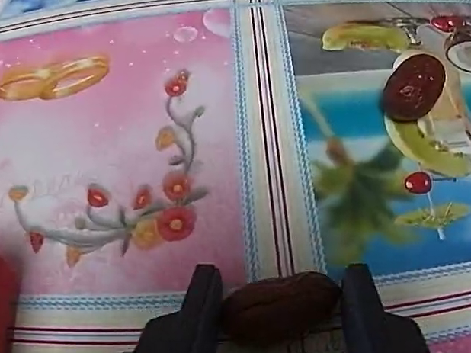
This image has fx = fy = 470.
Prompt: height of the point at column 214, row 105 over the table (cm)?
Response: Its height is 0.0cm.

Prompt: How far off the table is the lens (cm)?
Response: It's 12.6cm up.

